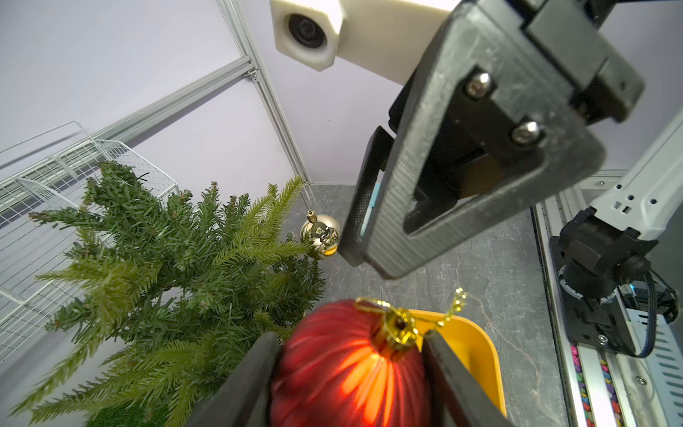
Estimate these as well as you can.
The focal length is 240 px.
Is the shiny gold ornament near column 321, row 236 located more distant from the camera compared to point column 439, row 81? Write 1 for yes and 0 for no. 1
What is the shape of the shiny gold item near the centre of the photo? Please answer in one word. Round
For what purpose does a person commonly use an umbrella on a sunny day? To provide shade
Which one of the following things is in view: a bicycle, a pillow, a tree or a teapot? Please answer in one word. Tree
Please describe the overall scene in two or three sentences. A gripper holds a red ornament with a gold cap in the foreground, beside an artificial evergreen tree with a gold ornament near it. A yellow container rests on a grey surface behind the red ornament, and a white wire rack stands on the left. Robotic equipment is visible at the top and on the right, against pale walls with metal framing.
